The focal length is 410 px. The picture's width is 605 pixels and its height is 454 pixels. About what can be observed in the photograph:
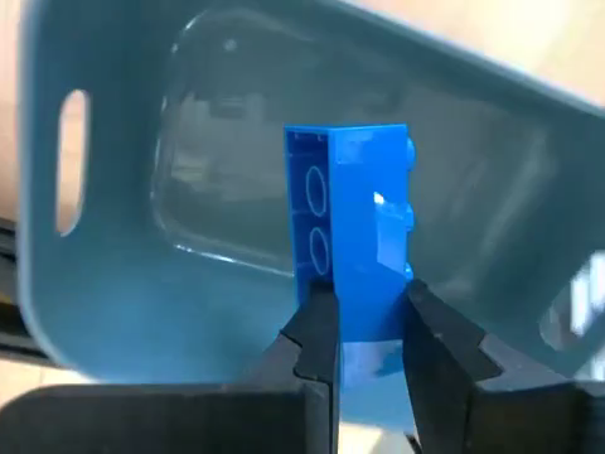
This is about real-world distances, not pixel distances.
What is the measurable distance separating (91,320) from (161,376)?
0.112ft

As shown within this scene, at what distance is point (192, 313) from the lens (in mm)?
189

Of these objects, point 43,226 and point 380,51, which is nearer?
point 43,226

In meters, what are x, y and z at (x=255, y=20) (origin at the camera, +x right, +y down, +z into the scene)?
(-0.019, -0.085, 0.170)

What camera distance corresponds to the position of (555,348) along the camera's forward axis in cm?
17.7

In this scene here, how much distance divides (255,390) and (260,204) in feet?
0.58

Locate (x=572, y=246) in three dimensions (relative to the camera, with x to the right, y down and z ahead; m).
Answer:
(0.124, 0.009, 0.179)

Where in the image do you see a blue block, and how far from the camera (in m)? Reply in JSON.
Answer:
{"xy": [347, 240], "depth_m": 0.091}

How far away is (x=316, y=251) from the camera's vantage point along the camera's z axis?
0.328ft

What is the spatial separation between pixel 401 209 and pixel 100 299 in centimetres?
12.9

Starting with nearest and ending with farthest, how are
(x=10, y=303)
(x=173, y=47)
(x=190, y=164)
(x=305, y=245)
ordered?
(x=305, y=245) → (x=173, y=47) → (x=190, y=164) → (x=10, y=303)

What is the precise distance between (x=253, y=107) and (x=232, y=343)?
0.11 m

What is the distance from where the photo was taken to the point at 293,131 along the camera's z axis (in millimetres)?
104

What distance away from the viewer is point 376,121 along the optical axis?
0.19 meters

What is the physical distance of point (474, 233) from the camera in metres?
0.22

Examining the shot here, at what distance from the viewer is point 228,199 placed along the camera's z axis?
20.8cm

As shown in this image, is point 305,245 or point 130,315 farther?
point 130,315

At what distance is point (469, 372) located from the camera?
6.1 centimetres
